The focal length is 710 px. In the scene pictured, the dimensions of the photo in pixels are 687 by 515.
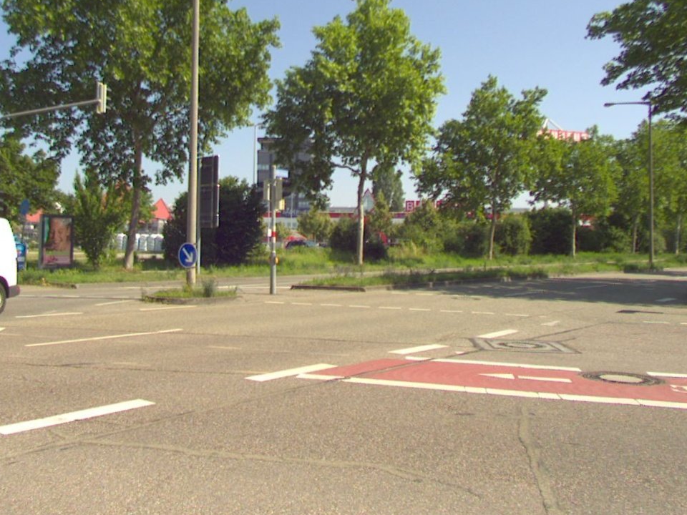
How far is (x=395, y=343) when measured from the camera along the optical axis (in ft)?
40.9

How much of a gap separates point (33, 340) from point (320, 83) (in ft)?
84.2

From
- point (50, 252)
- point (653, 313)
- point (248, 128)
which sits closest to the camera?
point (653, 313)

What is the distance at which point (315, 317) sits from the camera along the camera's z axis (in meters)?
16.1

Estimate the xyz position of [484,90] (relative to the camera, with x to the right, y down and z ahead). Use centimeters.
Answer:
(917, -1078, 4872)

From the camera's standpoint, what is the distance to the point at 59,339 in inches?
450

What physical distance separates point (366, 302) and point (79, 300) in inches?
314

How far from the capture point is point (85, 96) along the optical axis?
24493 millimetres

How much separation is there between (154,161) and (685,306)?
20.8 meters

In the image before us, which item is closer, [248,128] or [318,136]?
[248,128]

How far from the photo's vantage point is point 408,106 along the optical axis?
33475mm

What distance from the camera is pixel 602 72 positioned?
27.3 metres

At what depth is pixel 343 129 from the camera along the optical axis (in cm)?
3545

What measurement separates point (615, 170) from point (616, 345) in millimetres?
51601

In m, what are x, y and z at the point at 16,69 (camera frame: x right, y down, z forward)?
(-11.53, -6.47, 23.58)

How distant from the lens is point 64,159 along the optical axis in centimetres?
2711

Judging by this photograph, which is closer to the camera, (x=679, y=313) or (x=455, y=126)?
(x=679, y=313)

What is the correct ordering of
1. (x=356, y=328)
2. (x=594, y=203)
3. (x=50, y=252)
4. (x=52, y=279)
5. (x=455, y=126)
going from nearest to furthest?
(x=356, y=328), (x=52, y=279), (x=50, y=252), (x=455, y=126), (x=594, y=203)

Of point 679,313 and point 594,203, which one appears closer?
point 679,313

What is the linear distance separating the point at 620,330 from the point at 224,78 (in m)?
17.5

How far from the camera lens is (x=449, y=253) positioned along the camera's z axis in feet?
203

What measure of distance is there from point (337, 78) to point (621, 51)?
471 inches

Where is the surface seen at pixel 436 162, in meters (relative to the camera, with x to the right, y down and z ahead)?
(5.96, -6.17, 48.54)
